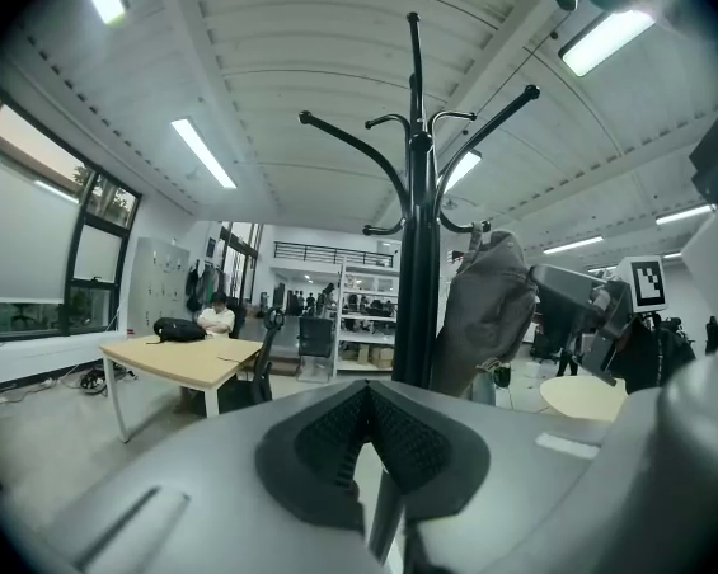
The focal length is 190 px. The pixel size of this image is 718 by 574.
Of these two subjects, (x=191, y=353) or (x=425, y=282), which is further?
(x=191, y=353)

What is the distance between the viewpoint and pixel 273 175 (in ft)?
7.709

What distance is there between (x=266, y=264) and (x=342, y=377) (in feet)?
11.777

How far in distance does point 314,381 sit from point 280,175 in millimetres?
3000

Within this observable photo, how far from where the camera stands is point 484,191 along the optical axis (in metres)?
2.179

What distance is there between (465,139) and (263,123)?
1.994m

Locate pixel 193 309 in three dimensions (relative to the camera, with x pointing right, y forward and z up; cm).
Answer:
(-336.5, 321.1, -44.0)

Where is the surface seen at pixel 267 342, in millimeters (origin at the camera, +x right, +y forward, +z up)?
(-672, 1302, -403)

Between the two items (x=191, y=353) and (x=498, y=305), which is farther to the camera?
(x=191, y=353)

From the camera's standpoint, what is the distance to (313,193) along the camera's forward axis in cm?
281.4

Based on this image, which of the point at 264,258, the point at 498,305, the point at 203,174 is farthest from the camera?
the point at 264,258

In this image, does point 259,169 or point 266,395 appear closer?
point 266,395

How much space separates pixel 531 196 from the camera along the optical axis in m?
1.985

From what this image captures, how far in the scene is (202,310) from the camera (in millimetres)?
3336

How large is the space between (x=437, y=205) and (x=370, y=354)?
3183 mm

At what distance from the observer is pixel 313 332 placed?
271.1cm

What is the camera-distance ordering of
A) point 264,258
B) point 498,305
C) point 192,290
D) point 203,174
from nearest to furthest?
1. point 498,305
2. point 203,174
3. point 192,290
4. point 264,258

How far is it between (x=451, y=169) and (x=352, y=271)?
3000 millimetres

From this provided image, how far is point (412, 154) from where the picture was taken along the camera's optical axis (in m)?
0.271

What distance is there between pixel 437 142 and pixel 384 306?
2.761 metres

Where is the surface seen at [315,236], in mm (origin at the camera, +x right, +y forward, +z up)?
(-1163, 5002, 1351)

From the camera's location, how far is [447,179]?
242 mm

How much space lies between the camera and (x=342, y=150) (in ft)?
6.173
